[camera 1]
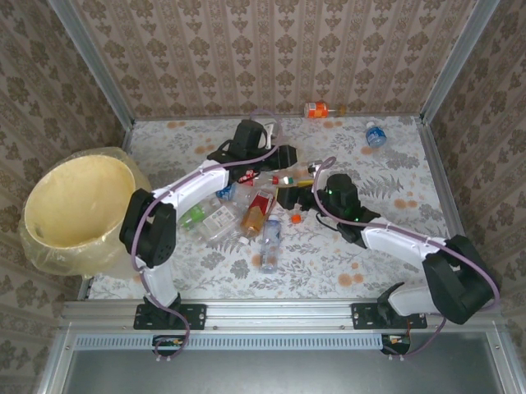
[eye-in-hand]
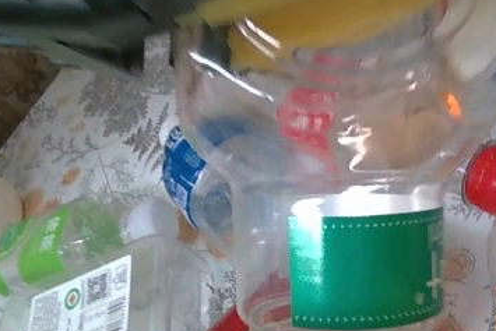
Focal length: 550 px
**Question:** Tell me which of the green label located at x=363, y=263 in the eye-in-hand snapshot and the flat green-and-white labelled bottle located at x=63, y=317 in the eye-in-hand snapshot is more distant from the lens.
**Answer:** The flat green-and-white labelled bottle is farther.

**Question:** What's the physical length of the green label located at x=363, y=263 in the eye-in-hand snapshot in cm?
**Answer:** Maybe 2.8 cm.

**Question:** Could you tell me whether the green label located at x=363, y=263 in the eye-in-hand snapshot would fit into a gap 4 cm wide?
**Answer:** yes

